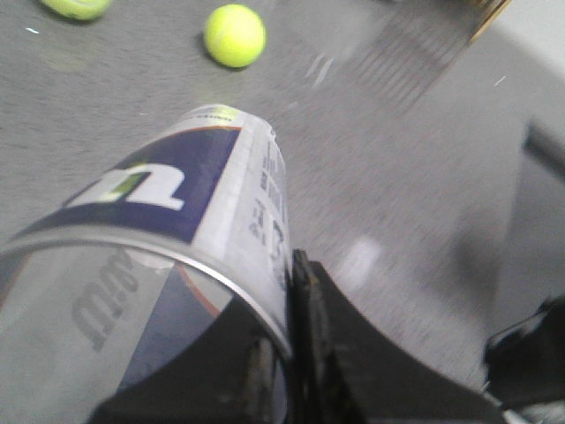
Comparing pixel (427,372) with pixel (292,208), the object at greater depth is pixel (292,208).
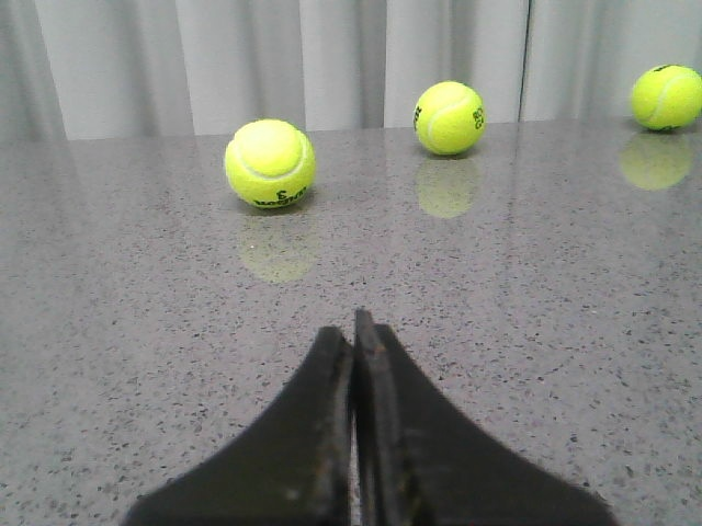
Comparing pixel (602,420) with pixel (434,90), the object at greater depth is pixel (434,90).
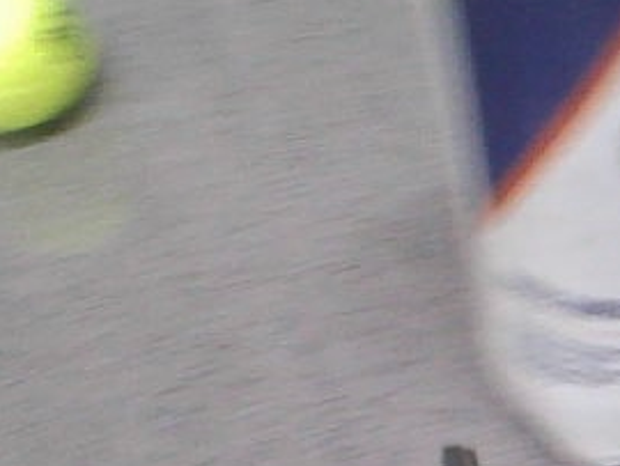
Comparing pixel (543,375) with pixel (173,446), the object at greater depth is pixel (173,446).
